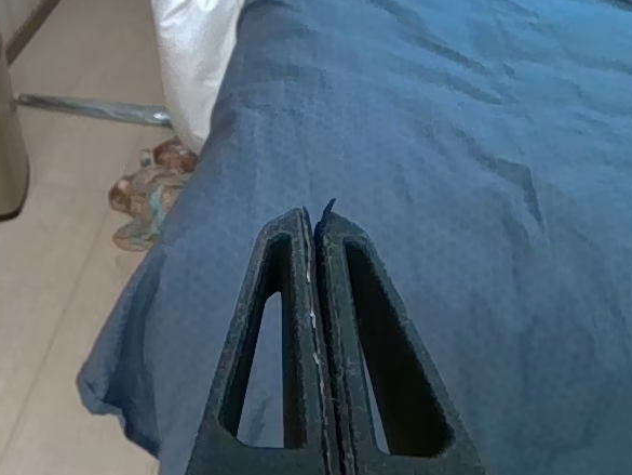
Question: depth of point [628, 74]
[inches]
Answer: 21.0

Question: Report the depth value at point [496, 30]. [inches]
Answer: 22.3

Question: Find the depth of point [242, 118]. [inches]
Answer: 19.2

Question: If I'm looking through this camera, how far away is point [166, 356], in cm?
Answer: 42.8

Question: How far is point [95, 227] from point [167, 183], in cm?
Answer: 15.4

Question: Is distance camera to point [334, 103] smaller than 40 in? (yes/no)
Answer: Yes

